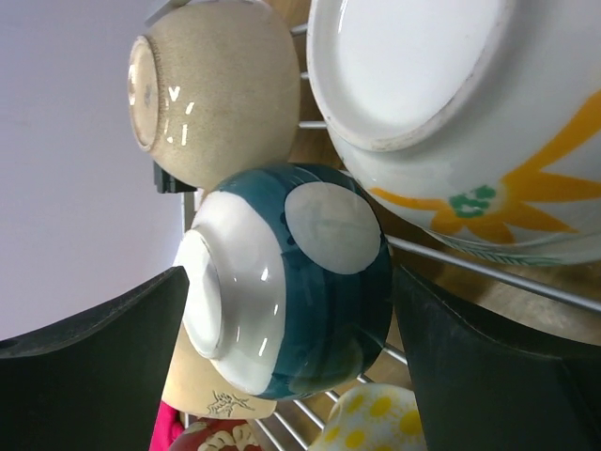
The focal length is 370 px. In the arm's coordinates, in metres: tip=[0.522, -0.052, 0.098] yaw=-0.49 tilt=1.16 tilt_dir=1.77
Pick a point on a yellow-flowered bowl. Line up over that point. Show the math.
Yellow-flowered bowl: pixel (374, 417)
Spot straight below the gripper: (288, 276)
Offset right in the picture ≈ 0.025 m
Offset up in the picture ≈ -0.057 m
Picture right, in the arm's axes = (cos(yaw), sin(yaw)) = (cos(-0.49), sin(-0.49)) = (0.882, -0.471)
Picture up, in the arm's axes = (-sin(yaw), cos(yaw)) = (0.471, 0.882)
Move = offset right × picture right + offset up × picture up = 0.025 × (0.882, -0.471) + (-0.057) × (0.471, 0.882) = (-0.005, -0.062) m
New position = tip + move = (0.522, -0.052) + (-0.005, -0.062) = (0.517, -0.114) m
Distance to move = √((-0.005)² + (-0.062)²) = 0.062 m
Lined up before moving (within 0.02 m)? 0.062 ≥ 0.02, so no
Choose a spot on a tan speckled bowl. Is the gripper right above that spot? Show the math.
Tan speckled bowl: pixel (213, 77)
Spot straight below the gripper: (288, 276)
Offset right in the picture ≈ -0.044 m
Offset up in the picture ≈ 0.087 m
Picture right, in the arm's axes = (cos(yaw), sin(yaw)) = (cos(-0.49), sin(-0.49)) = (0.882, -0.471)
Picture up, in the arm's axes = (-sin(yaw), cos(yaw)) = (0.471, 0.882)
Move = offset right × picture right + offset up × picture up = -0.044 × (0.882, -0.471) + 0.087 × (0.471, 0.882) = (0.002, 0.097) m
New position = tip + move = (0.522, -0.052) + (0.002, 0.097) = (0.524, 0.045) m
Distance to move = √(0.002² + 0.097²) = 0.097 m
Lined up (within 0.02 m)? 0.097 ≥ 0.02, so no
